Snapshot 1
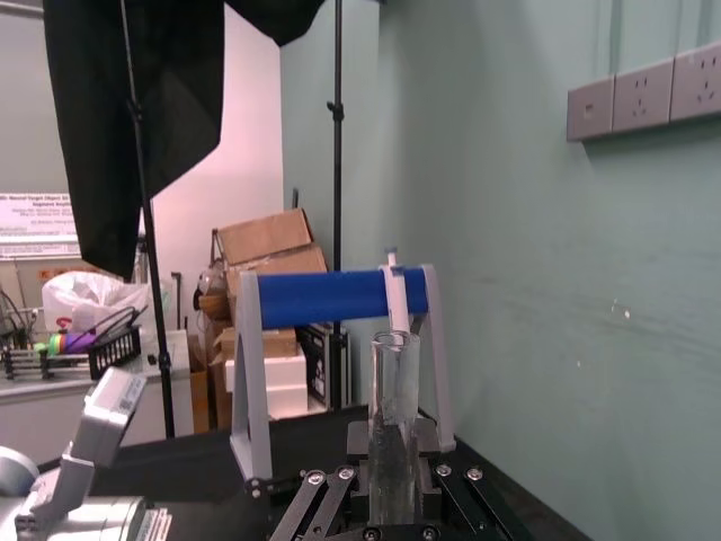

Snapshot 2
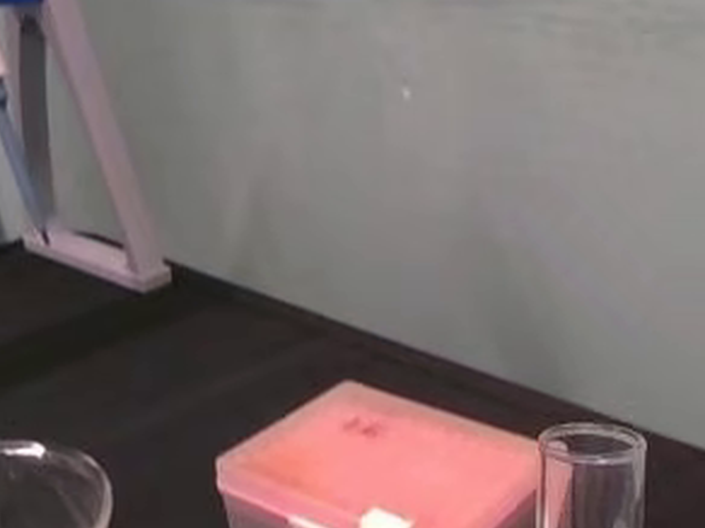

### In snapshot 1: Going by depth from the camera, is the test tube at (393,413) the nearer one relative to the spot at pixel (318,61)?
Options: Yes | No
Yes

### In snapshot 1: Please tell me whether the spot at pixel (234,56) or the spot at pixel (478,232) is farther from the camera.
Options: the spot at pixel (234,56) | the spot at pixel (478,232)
the spot at pixel (234,56)

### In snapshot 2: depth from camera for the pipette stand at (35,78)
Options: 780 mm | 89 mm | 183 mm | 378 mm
780 mm

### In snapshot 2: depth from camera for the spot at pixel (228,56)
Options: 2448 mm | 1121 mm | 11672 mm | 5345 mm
1121 mm

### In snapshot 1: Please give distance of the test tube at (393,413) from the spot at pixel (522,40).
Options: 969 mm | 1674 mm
969 mm

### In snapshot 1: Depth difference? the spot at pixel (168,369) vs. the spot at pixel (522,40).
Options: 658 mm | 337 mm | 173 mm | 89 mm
173 mm

